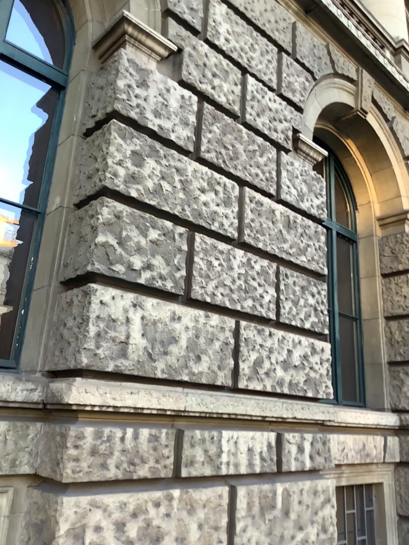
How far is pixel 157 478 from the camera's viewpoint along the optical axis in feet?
8.21

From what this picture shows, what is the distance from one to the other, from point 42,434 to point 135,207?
1.30m

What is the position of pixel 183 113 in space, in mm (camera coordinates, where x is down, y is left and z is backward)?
(-1104, 144, -3204)

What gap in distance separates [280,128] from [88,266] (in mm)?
2272

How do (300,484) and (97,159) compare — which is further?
(300,484)

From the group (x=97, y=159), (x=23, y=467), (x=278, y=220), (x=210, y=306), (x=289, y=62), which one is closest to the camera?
(x=23, y=467)

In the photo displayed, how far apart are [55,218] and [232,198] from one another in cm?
124

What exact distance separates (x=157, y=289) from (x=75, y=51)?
1.85 metres

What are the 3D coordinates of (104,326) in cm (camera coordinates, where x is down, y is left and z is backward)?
(28, 52, -245)

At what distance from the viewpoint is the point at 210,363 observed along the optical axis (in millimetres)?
2910

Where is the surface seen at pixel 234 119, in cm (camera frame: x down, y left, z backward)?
(-118, -23, -358)

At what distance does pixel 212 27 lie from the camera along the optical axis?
359 cm

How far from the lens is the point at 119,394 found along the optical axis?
2.45 m

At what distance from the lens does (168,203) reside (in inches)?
116

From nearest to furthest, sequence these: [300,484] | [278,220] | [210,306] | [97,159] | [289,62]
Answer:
[97,159], [210,306], [300,484], [278,220], [289,62]

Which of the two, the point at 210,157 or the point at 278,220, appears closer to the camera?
the point at 210,157

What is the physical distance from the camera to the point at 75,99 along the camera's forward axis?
3.12 m

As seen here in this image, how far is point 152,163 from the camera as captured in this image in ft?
9.51

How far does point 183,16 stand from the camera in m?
3.41

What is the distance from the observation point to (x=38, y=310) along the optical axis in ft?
8.86

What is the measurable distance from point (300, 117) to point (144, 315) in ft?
8.71

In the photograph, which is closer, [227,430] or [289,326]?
[227,430]

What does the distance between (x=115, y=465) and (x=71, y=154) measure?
6.20 ft
